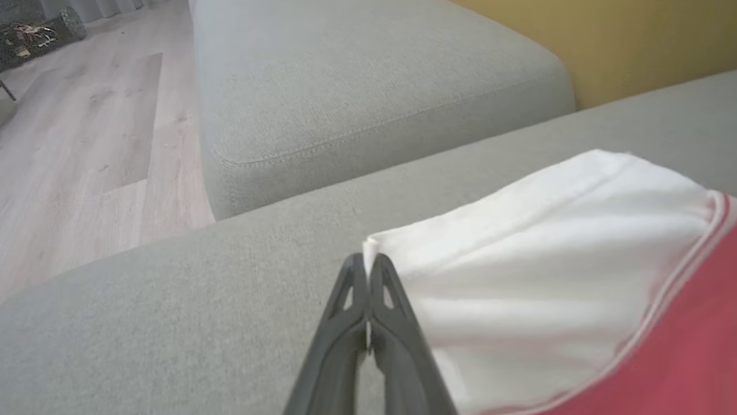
Operator: Say the depth of the white sleeve at 537,262. Give it in inches.
Robot: about 5.5 in
Operator: Let me know the depth of pixel 217,341. Give it in inches.
Robot: about 8.0 in
Operator: Looking at this photo, what's the depth of pixel 208,120 in inches?
Robot: about 19.9 in
Operator: Given 40 in, is pixel 26,29 nearer the camera than that? Write 1 for yes and 0 for no.
Robot: 0
Operator: distance camera pixel 412,60
Give it in inches.
Robot: about 20.1 in
